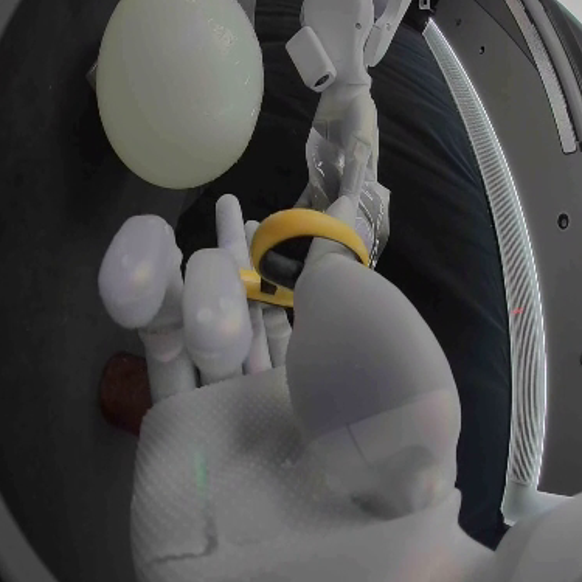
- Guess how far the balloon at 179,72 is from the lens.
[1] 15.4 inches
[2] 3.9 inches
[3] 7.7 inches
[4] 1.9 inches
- 2
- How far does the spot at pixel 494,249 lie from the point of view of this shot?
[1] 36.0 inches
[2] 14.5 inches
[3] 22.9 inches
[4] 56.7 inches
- 1
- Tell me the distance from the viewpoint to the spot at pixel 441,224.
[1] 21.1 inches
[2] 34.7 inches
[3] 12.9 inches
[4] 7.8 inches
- 2
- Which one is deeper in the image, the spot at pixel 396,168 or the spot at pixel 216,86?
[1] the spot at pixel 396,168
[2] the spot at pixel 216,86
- 1
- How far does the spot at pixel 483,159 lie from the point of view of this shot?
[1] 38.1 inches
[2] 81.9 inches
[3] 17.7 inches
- 1
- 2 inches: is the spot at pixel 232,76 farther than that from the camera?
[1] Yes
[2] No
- 1
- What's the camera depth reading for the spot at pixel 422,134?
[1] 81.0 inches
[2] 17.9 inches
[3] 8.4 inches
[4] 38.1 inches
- 4
